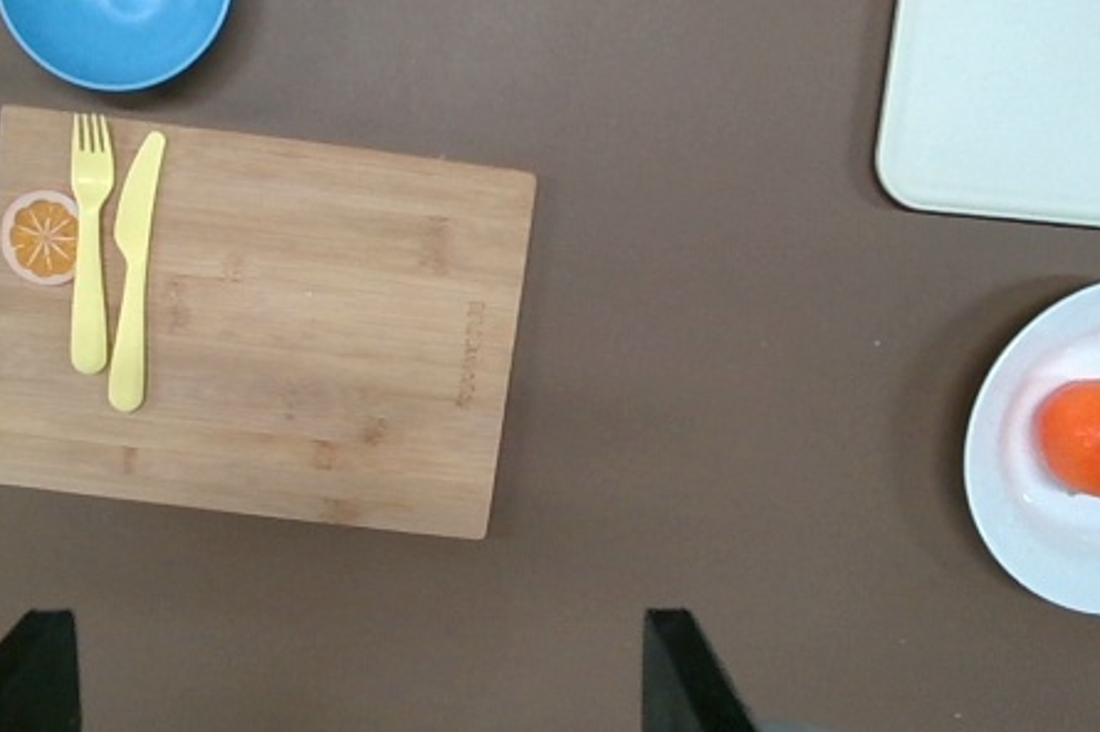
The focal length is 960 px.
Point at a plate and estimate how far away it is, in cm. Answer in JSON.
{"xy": [1044, 527], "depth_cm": 63.7}
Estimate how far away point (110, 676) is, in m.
0.64
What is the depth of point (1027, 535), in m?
0.63
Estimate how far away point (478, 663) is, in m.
0.64
